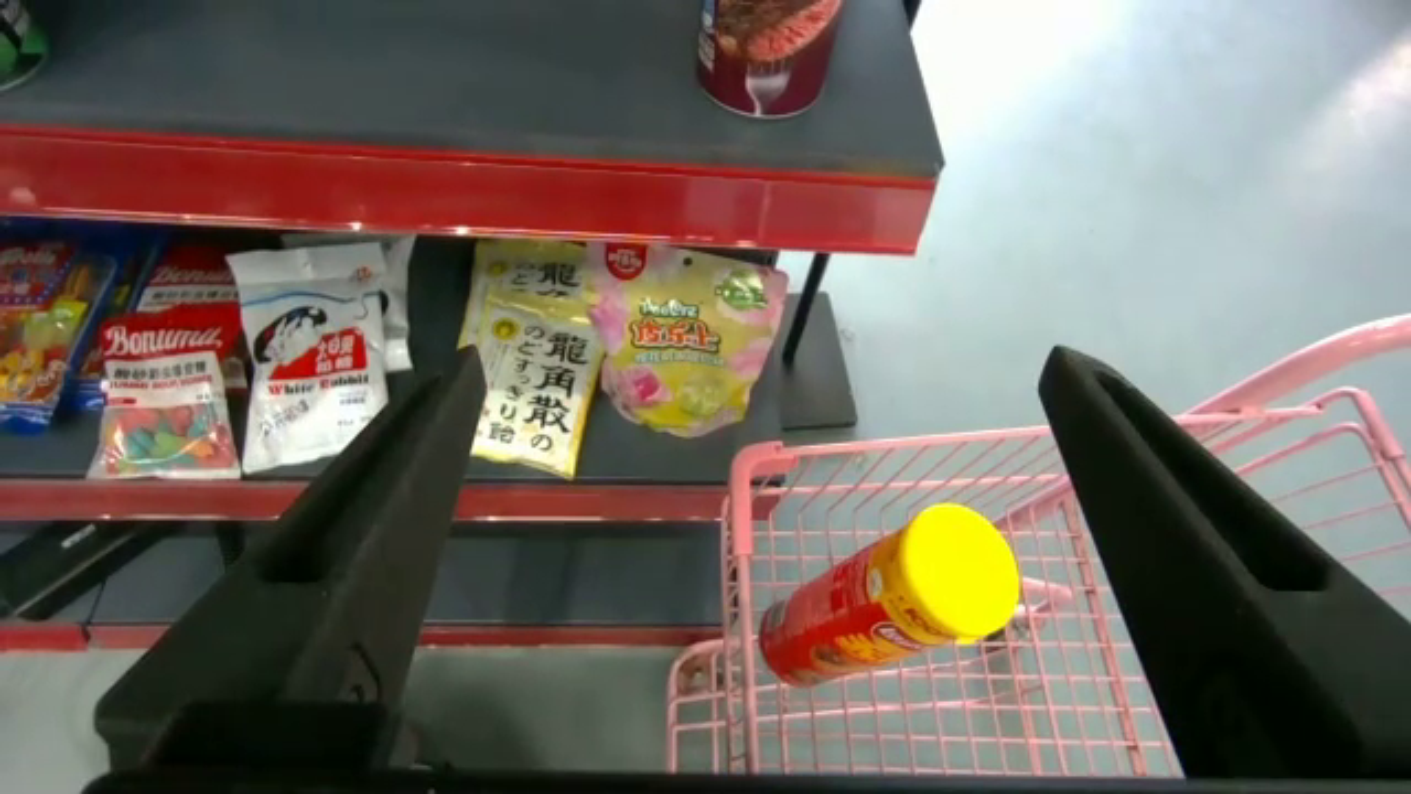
Which one is more distant from the lens: the yellow lid or the pink cart?
=> pink cart
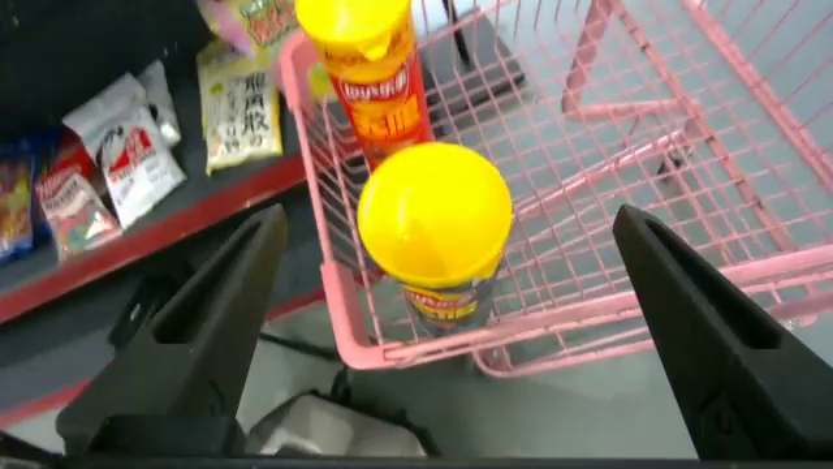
Which one is more distant from the lens: the can near (x=359, y=30) or the yellow lid near (x=435, y=201)?
=> can
